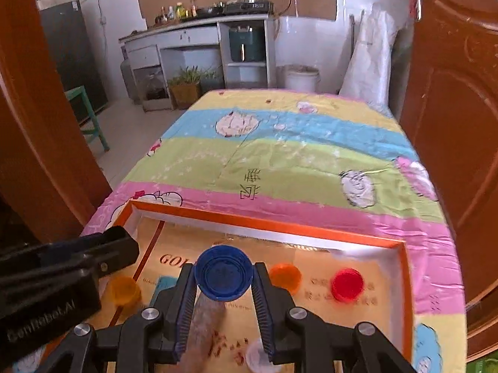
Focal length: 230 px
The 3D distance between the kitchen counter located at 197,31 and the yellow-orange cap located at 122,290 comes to 166.5 cm.
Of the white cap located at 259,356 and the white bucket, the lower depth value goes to the white cap.
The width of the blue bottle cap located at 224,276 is 3.1 cm.
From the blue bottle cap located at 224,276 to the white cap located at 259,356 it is 8.4 cm.
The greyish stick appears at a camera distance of 15.3 cm.
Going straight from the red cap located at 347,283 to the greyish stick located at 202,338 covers 13.1 cm.
